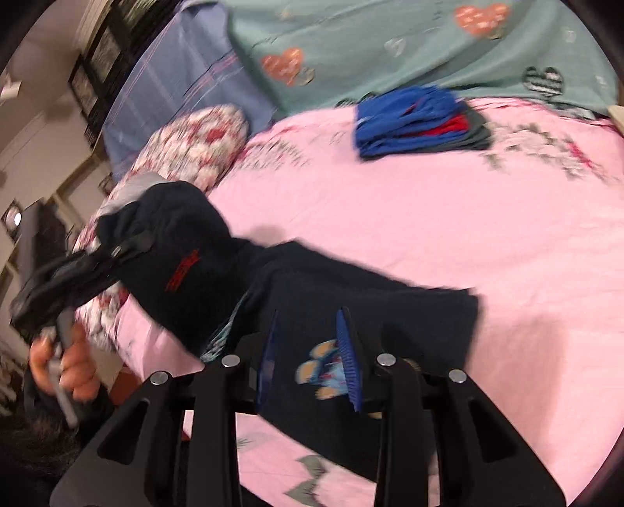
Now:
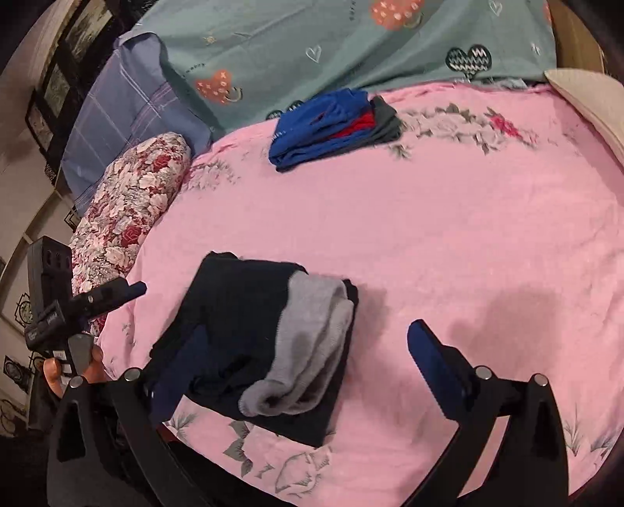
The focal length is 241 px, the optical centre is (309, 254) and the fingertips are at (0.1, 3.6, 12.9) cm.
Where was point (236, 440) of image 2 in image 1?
[306, 481]
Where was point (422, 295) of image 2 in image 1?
[536, 319]
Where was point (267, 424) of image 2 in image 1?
[355, 464]
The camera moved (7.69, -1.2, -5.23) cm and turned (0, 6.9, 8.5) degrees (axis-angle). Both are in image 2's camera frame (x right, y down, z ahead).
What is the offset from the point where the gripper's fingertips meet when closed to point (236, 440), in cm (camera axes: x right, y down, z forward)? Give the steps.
In image 1: (306, 481)
Lens distortion: too large to triangulate
Estimated depth: about 16.8 cm
Right of the camera: about -6.9 cm
Down from the camera: about 17.6 cm
From the fingertips = (right, down, depth) - fingertips = (-6.9, 17.6, 16.8) - (0.1, 3.6, 12.9) = (-7.0, 14.0, 3.9) cm
Would closing now pinch that exact spot? no
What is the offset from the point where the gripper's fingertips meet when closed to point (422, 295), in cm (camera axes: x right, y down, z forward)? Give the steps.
In image 1: (536, 319)
Lens distortion: too large to triangulate
Estimated depth: about 20.8 cm
Right of the camera: about 10.8 cm
Down from the camera: about 4.0 cm
From the fingertips = (right, down, depth) - fingertips = (10.8, 4.0, 20.8) - (0.1, 3.6, 12.9) = (10.7, 0.4, 7.9) cm
Would closing now pinch that exact spot? no
